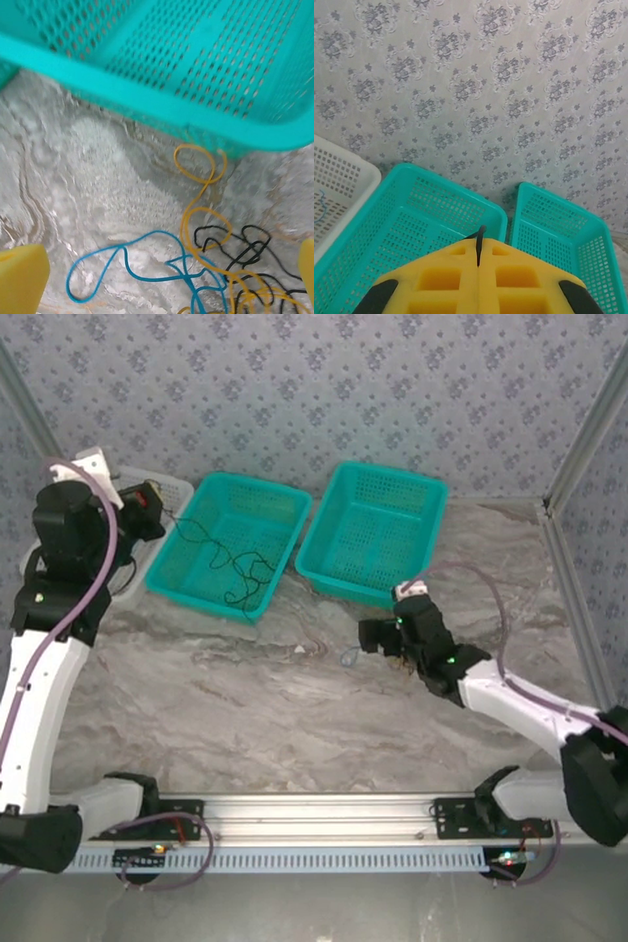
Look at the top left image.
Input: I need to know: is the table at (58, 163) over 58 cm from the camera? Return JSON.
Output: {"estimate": false}
